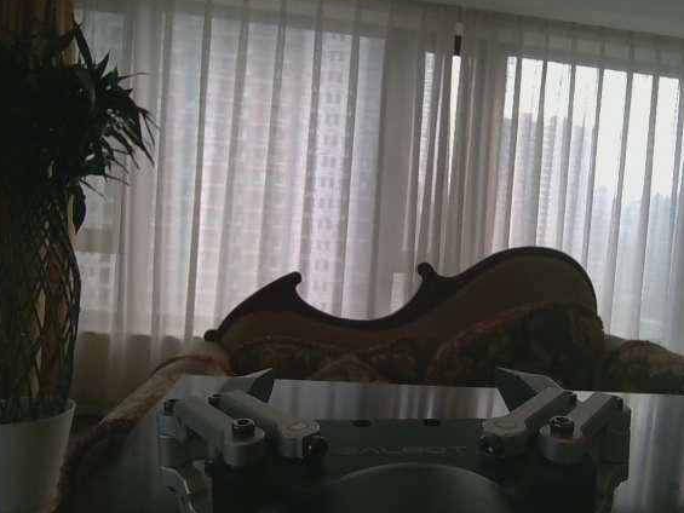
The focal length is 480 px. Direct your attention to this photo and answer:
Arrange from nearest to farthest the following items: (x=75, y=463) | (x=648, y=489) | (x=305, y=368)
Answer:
(x=648, y=489)
(x=75, y=463)
(x=305, y=368)

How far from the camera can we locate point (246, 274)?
99.73 inches

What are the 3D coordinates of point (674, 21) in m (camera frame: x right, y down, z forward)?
(1.682, -1.191, 2.353)

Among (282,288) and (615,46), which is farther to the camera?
(615,46)

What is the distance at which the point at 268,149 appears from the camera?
99.53 inches

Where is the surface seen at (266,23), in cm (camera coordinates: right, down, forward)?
(-38.8, -121.1, 251.2)

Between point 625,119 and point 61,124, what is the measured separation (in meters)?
2.84

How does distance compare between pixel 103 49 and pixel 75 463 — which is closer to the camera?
pixel 75 463

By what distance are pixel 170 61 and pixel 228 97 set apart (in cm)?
33.7

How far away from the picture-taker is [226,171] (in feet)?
8.23

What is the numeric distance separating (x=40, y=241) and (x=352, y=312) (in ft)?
4.76

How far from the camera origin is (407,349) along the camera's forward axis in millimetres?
1812

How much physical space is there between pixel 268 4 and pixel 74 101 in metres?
1.27

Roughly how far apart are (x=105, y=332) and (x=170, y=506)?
2.41 m

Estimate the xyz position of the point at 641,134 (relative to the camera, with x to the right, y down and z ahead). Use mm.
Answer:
(1756, -716, 2730)

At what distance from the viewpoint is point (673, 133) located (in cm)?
274.7

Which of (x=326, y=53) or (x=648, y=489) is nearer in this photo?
(x=648, y=489)

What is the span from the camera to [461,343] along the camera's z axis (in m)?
1.78

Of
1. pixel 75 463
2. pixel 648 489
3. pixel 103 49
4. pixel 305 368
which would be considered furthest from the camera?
pixel 103 49

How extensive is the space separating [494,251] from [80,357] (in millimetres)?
2285

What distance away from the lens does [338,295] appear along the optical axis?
2.58 m

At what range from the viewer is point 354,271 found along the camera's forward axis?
2.58 meters

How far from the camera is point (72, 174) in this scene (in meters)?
1.78
